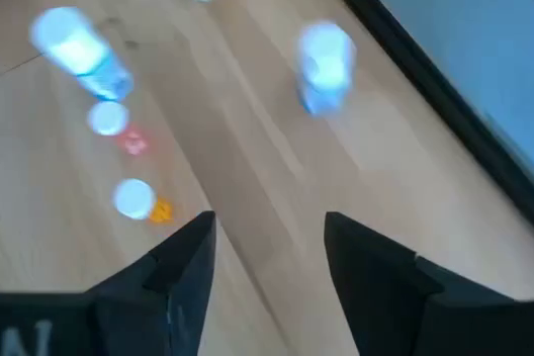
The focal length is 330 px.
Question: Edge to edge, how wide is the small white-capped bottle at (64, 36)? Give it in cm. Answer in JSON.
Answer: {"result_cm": 4.0}

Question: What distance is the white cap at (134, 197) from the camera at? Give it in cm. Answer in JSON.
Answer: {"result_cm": 23.1}

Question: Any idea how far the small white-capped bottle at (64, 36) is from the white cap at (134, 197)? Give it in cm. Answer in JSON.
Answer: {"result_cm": 13.8}

